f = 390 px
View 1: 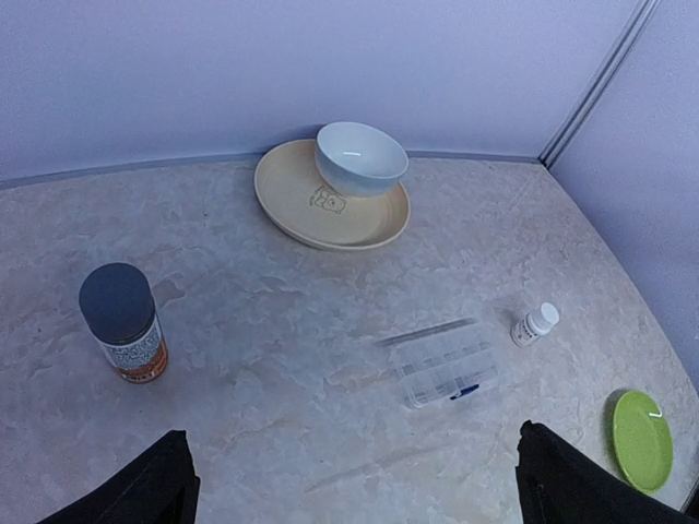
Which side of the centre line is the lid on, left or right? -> left
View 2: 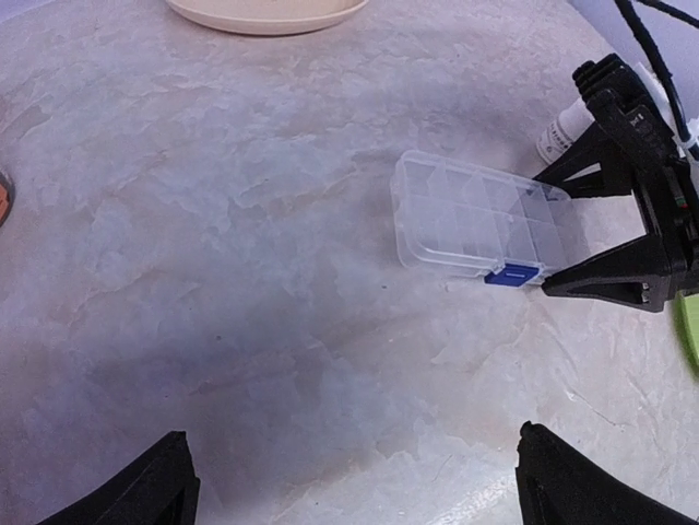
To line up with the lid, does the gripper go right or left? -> right
